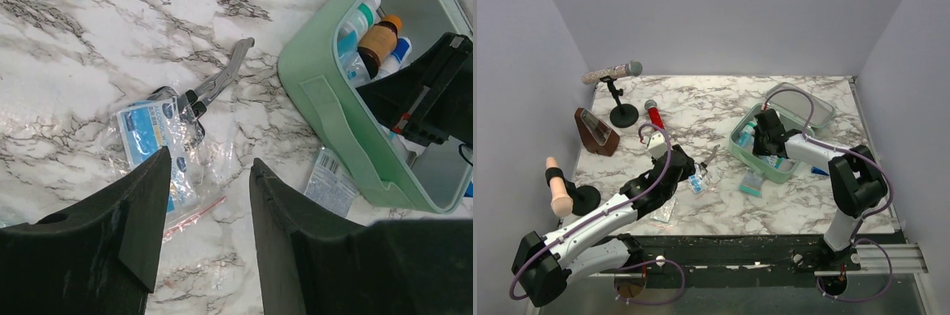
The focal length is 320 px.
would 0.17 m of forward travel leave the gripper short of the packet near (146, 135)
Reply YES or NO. NO.
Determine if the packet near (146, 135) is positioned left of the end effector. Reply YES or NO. YES.
